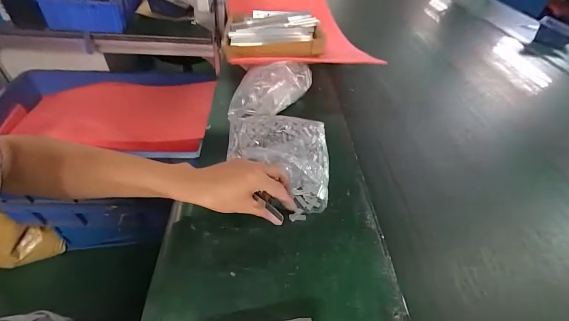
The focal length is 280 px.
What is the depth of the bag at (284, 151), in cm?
46.6
